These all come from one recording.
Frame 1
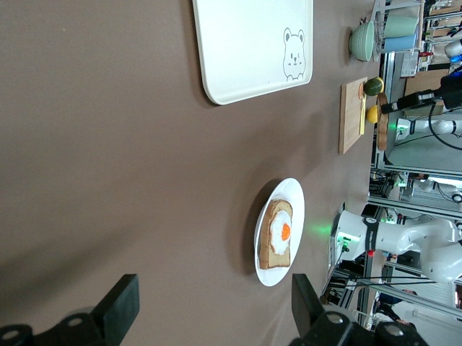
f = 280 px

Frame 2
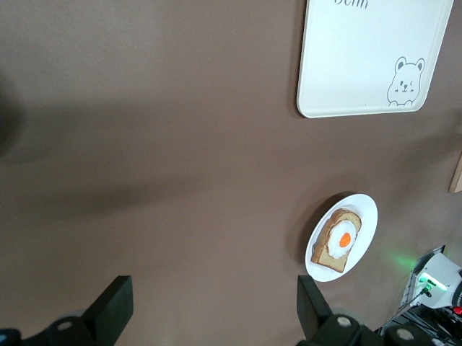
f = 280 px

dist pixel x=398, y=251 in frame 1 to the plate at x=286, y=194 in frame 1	65 cm
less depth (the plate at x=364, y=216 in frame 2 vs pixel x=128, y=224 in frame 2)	pixel x=128, y=224 in frame 2
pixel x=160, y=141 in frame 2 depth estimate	38 cm
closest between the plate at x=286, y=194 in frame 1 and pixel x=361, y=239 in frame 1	the plate at x=286, y=194 in frame 1
